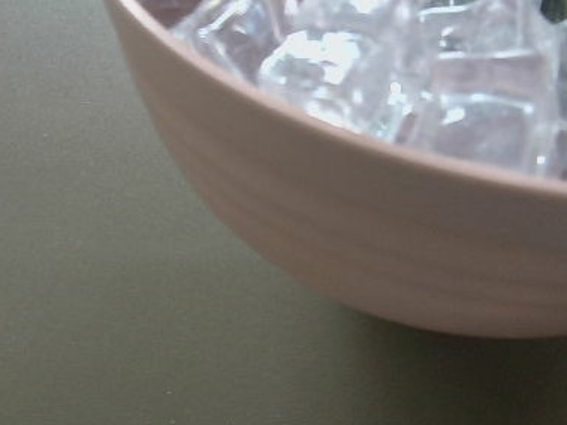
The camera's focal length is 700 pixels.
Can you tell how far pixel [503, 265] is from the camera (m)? 0.125
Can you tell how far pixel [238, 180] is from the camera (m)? 0.138
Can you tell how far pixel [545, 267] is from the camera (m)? 0.123
